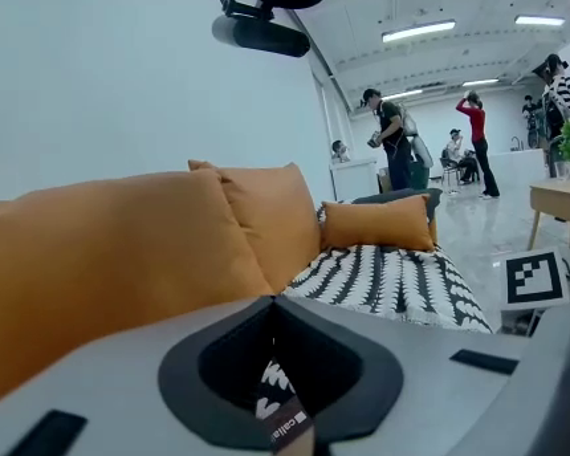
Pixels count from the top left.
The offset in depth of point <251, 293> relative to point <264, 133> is -62.5 centimetres.
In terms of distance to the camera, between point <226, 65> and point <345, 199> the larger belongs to point <345, 199>.
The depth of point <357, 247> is 66.1 centimetres.
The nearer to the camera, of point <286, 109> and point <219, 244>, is point <219, 244>.
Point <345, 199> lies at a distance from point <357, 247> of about 161.6 centimetres.
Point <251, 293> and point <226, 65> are 92.8 centimetres apart.
